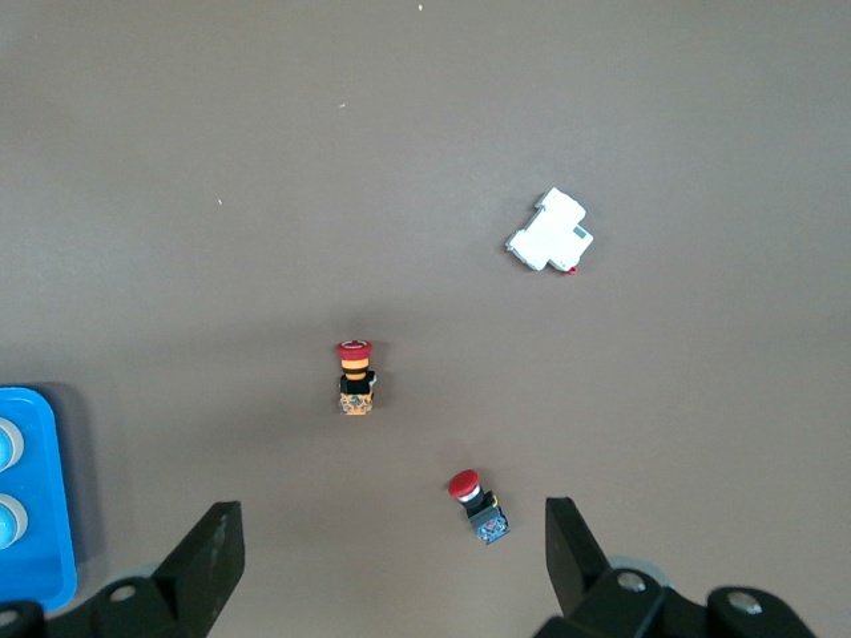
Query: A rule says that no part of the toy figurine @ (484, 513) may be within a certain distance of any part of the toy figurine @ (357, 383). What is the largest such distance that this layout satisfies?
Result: 0.124 m
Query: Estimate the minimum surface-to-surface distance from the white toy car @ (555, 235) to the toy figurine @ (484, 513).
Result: 0.236 m
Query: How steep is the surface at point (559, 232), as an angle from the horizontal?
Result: 0 deg
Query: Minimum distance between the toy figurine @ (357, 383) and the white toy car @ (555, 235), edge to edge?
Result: 0.176 m
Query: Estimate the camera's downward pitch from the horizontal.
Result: 82 deg
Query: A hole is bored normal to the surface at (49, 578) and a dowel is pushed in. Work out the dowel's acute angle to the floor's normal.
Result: 43 deg
